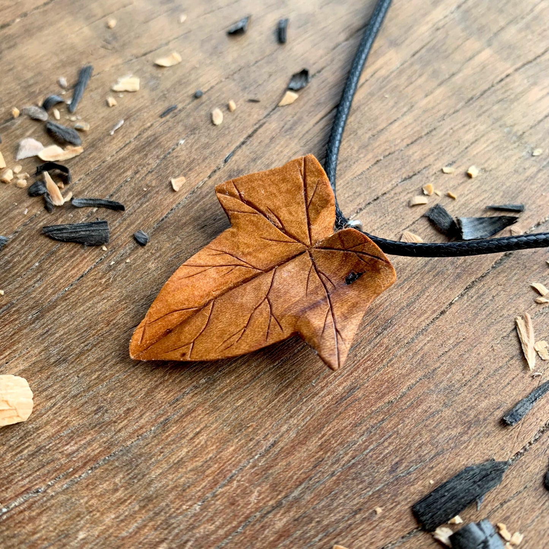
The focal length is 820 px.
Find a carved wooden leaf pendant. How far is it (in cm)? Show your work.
Pixel: (268, 276)
Opposite edges: (129, 352), (353, 229)
Size in the image = sqrt((353 - 129)^2 + (352 - 229)^2) = 256 px
Real size: about 3.9 cm
Distance from the camera = focal length * real size / size in the image = 820 * 3.9 / 256 = 12.5 cm
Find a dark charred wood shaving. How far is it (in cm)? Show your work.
Pixel: (458, 493)
Opposite edges: (417, 520), (507, 461)
Size in the image = sqrt((507 - 417)^2 + (520 - 461)^2) = 108 px
Real size: about 1.6 cm
Distance from the camera = focal length * real size / size in the image = 820 * 1.6 / 108 = 12.1 cm
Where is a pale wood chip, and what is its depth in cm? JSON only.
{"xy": [526, 339], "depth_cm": 13.2}
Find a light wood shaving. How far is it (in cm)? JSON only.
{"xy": [59, 153], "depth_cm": 14.6}
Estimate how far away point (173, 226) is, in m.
0.140
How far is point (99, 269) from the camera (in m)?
0.136
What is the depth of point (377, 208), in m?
0.143
